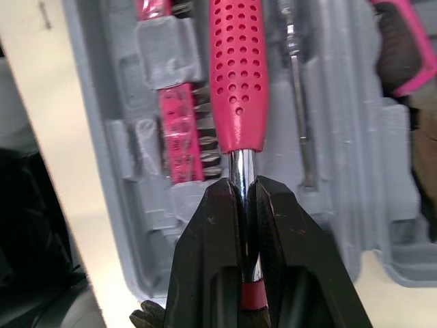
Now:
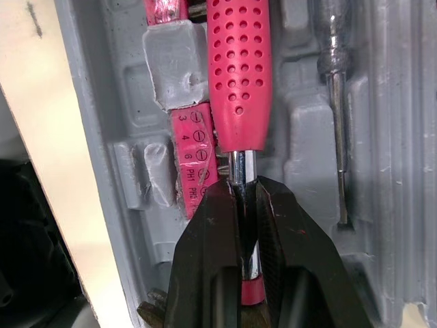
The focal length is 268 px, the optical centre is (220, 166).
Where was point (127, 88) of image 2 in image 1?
[122, 75]
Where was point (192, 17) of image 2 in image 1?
[175, 14]
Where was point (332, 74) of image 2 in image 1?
[291, 55]
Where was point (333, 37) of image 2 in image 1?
[289, 26]
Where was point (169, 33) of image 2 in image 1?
[156, 26]
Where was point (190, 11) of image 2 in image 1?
[173, 9]
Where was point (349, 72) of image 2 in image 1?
[304, 53]
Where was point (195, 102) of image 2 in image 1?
[178, 83]
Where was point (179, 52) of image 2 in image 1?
[164, 41]
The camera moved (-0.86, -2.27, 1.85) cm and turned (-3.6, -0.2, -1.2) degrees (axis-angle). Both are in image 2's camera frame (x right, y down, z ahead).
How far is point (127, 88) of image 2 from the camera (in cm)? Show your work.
In image 1: (122, 75)
Lens distortion: small
Corrected for the turn = (122, 75) rotated by (3.6, 0.2, 1.2) degrees = (123, 54)
Parallax in y = 54 - 88 = -34 px
Pixels from centre = 54 - 166 = -112 px
Depth = (focal length * move down - pixels from centre * move ahead) / parallax = (268 * (-2.27) - (-112) * 1.85) / (-34) = (-608.36 - (-207.2)) / (-34) = -401.16 / (-34) = 11.8 cm
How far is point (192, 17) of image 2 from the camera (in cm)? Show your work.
In image 1: (175, 14)
Lens distortion: small
Corrected for the turn = (175, 14) rotated by (3.6, 0.2, 1.2) degrees = (178, -10)
Parallax in y = -10 - 17 = -27 px
Pixels from centre = -10 - 166 = -176 px
Depth = (focal length * move down - pixels from centre * move ahead) / parallax = (268 * (-2.27) - (-176) * 1.85) / (-27) = (-608.36 - (-325.6)) / (-27) = -282.76 / (-27) = 10.5 cm
